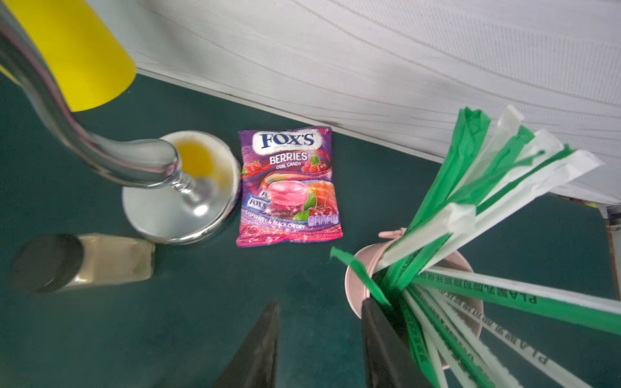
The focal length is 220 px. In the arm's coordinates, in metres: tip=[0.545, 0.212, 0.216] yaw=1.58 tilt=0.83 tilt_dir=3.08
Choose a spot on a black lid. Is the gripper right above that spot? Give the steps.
Black lid: pixel (63, 253)
Going straight down, the gripper lands at: (306, 291)
Error right in the image ≈ -0.204 m
Error up in the image ≈ 0.030 m
Image right, in the arm's axes = (cos(yaw), sin(yaw)) = (cos(1.58), sin(1.58)) = (-0.009, 1.000)
Image up, in the arm's axes = (-sin(yaw), cos(yaw)) = (-1.000, -0.009)
Move = error right * image right + error up * image up = -0.204 * (-0.009, 1.000) + 0.030 * (-1.000, -0.009) = (-0.028, -0.204) m
Target = tip + move = (0.545, 0.212) + (-0.028, -0.204) = (0.517, 0.008) m
Length of the move = sqrt((-0.028)^2 + (-0.204)^2) = 0.206 m
Lined up (within 0.02 m)? 0.206 >= 0.02, so no
